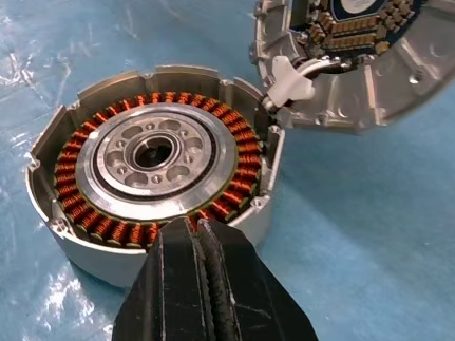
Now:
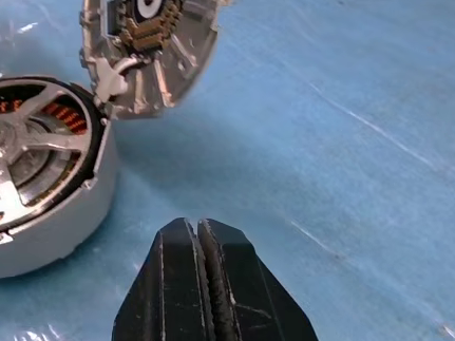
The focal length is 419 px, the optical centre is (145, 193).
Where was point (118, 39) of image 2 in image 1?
[305, 36]
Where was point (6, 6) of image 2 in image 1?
out of view
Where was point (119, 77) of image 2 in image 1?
[306, 80]
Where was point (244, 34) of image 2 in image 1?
hidden
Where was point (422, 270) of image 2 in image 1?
out of view
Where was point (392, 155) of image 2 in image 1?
out of view
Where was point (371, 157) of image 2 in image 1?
out of view
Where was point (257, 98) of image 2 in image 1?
hidden
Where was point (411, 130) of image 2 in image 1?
out of view
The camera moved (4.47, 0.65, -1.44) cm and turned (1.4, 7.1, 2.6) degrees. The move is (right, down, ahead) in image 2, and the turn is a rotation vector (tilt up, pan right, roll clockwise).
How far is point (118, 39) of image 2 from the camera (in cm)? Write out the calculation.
Match in image 1: (305, 36)
Lens distortion: small
With the camera's turn undone = (305, 36) rotated by (-1.4, -7.1, -2.6) degrees = (240, 48)
Shift in x = 240 - 118 = 122 px
Pixels from centre = 240 - 145 = 95 px
Depth = (focal length × move right - pixels from centre × move ahead) / shift = (419 × 4.47 - 95 × (-1.44)) / 122 = (1872.93 - (-136.8)) / 122 = 2009.73 / 122 = 16.5 cm
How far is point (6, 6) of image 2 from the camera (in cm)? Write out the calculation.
Match in image 1: out of view, so can't triangulate
Depth ≈ 31.9 cm
